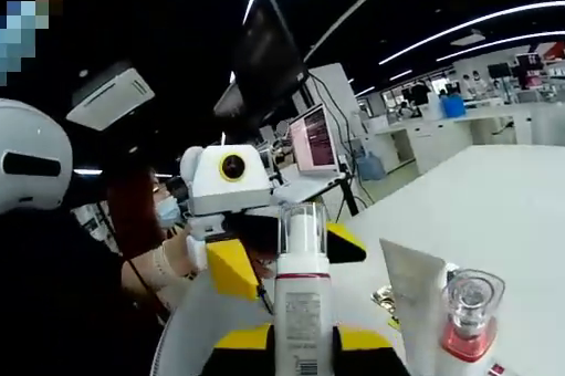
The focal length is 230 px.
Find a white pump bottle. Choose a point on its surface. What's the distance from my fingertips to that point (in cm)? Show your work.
Where the fingertips would meet: at (326, 317), depth ≈ 12.8 cm
White pump bottle: at (305, 323), depth ≈ 10.0 cm
Forward = object depth − fingertip depth = 10.0 − 12.8 = -2.8 cm
Right of the fingertips ≈ -1.2 cm
Down from the fingertips ≈ -0.9 cm
Straight-line distance = √(forward² + right² + down²) = √((-2.8)² + (-1.2)² + (-0.9)²) = 3.2 cm
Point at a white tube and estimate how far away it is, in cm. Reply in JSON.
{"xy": [416, 290], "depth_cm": 14.5}
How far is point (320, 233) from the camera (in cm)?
12.0
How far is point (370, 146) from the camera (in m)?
3.56
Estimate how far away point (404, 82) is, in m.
4.68
